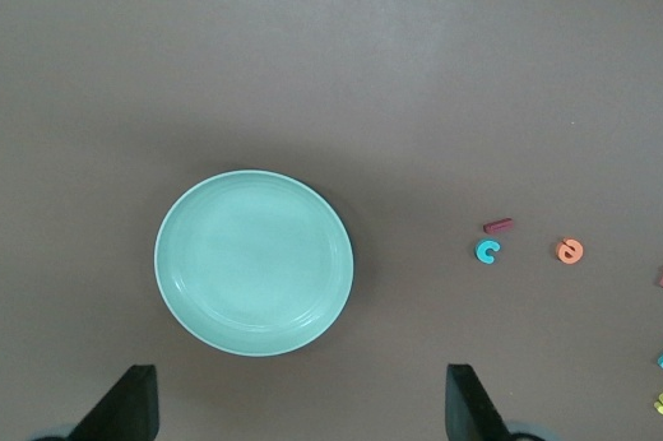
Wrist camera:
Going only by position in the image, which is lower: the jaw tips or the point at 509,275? The jaw tips are lower in the image.
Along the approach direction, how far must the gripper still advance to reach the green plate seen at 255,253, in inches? The green plate seen at 255,253: 13.5 inches.
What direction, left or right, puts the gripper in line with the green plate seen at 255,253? left
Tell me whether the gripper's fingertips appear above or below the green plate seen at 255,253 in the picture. In the picture, the gripper's fingertips are below the green plate seen at 255,253.
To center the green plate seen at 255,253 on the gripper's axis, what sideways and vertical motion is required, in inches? Shift 2.8 inches to the left and 1.3 inches down.
